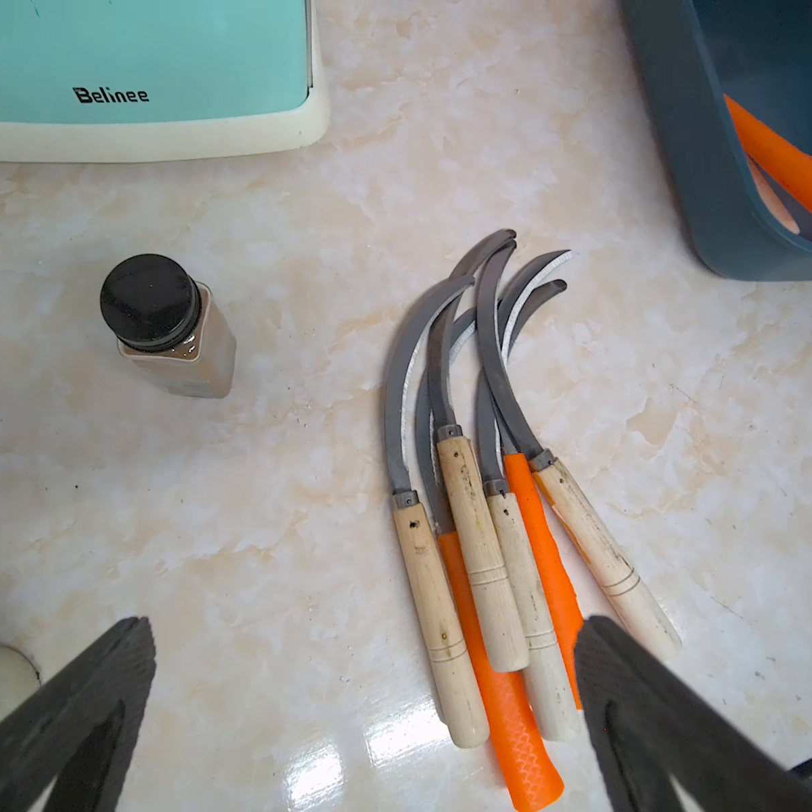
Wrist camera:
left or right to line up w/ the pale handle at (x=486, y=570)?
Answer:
The answer is right.
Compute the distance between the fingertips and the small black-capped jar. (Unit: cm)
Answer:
17 centimetres away.
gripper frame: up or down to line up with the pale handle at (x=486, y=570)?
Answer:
It's down in the gripper's frame.
